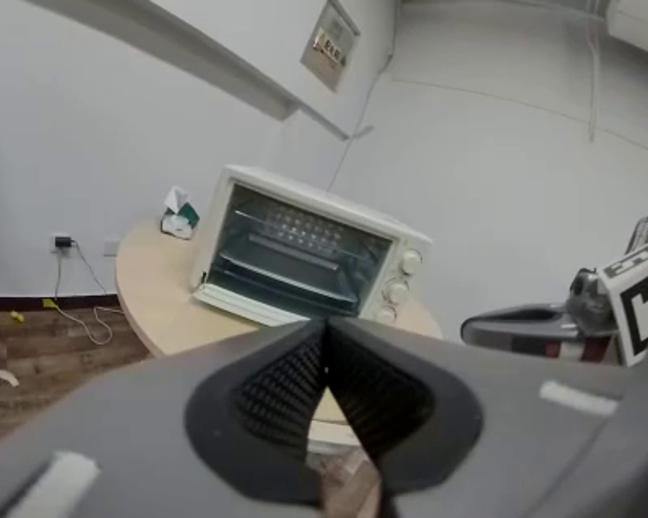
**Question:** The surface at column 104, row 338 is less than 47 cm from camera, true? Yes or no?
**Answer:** no

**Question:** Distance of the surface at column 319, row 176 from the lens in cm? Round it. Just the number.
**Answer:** 183

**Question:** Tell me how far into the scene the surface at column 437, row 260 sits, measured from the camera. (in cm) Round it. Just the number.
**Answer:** 168

